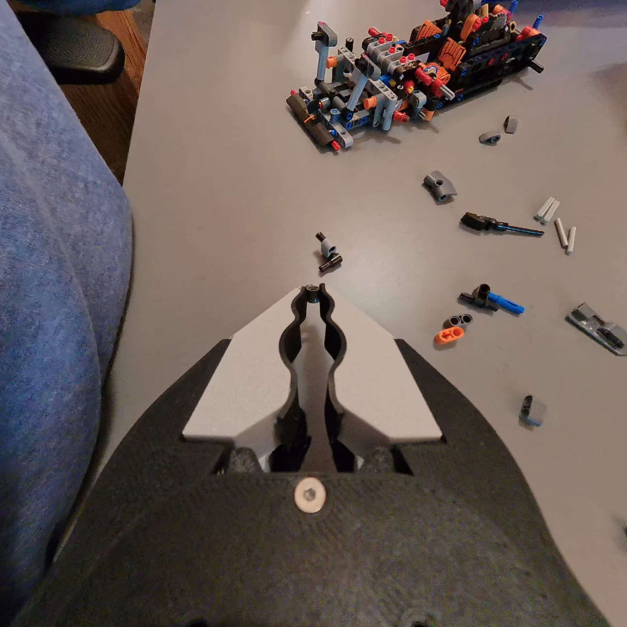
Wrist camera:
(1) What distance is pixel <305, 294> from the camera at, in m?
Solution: around 0.126 m
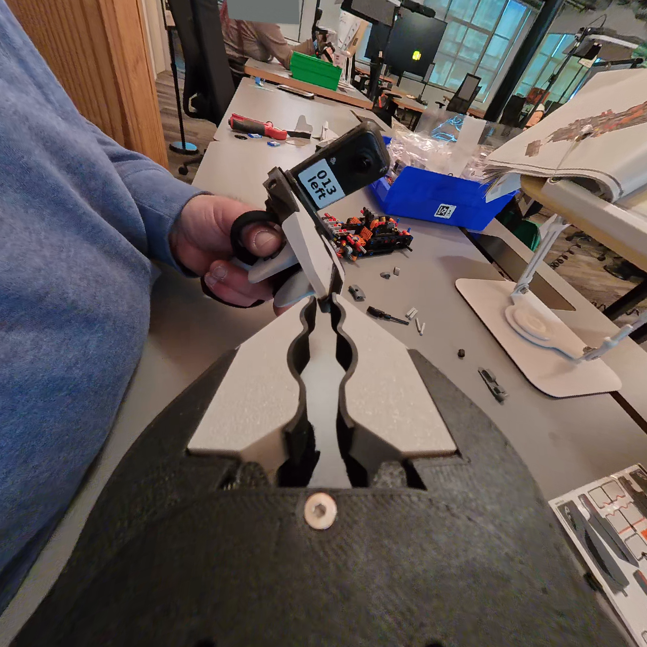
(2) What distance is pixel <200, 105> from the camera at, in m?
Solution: around 1.697 m
